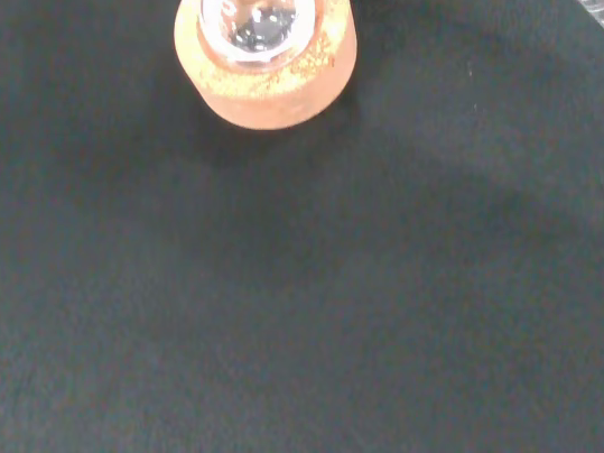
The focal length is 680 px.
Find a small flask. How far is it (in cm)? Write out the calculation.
Pixel: (266, 37)
Edges: (176, 21), (352, 21)
Size in pixels = 352 - 176 = 176 px
True size ≈ 8.0 cm
Distance from the camera = focal length × true size / size in pixels = 680 × 8.0 / 176 = 30.9 cm
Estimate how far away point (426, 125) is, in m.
0.300
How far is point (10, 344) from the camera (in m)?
0.305
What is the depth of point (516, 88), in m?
0.297
